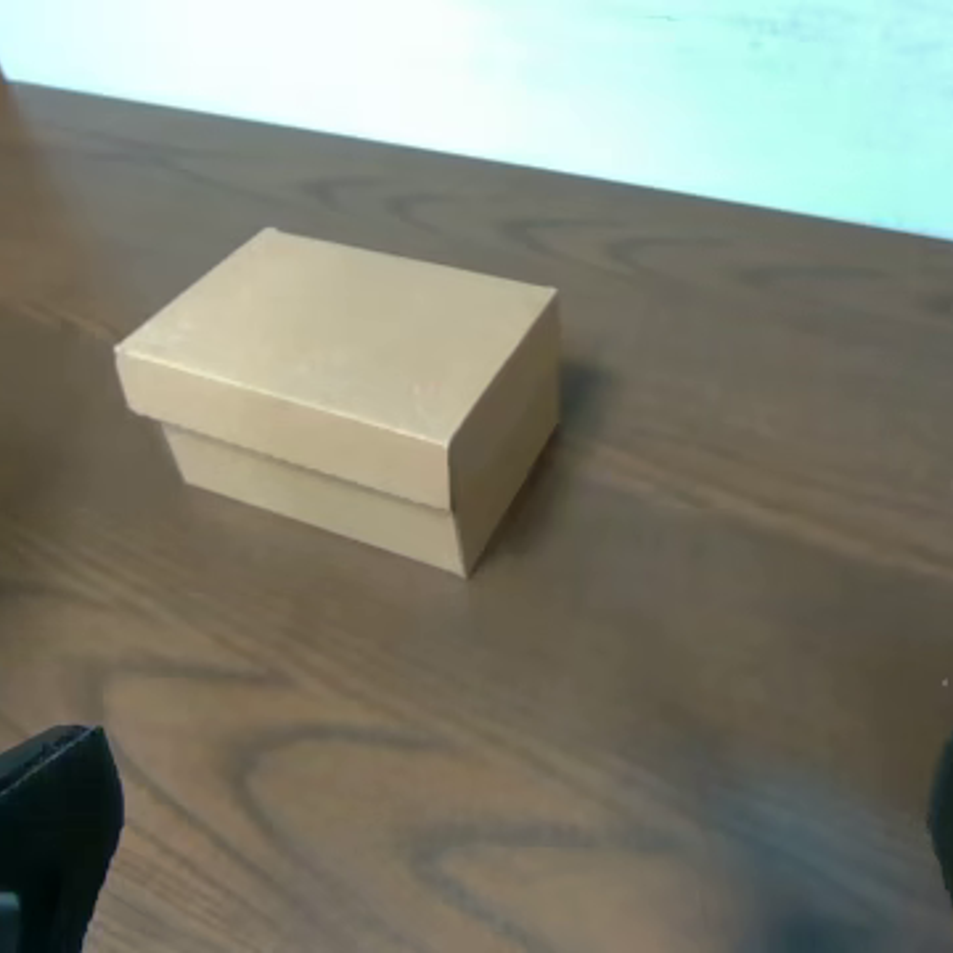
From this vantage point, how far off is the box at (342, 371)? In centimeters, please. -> about 42 cm
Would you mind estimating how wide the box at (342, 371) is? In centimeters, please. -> about 16 cm
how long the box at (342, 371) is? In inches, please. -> about 9 in
